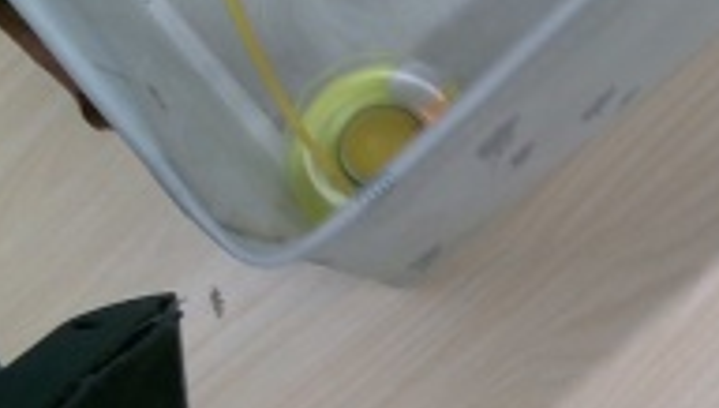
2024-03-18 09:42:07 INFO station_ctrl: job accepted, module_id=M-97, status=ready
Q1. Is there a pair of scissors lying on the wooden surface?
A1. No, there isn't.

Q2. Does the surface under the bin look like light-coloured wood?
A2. Yes, it does.

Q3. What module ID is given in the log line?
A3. M-97

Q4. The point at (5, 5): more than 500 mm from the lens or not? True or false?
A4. false

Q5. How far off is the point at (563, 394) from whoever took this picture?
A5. 371 mm or so.

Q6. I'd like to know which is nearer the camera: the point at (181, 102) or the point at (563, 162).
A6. The point at (181, 102), it seems.

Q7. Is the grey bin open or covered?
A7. The grey bin is open at the top.

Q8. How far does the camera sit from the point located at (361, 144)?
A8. Its depth is about 362 mm.

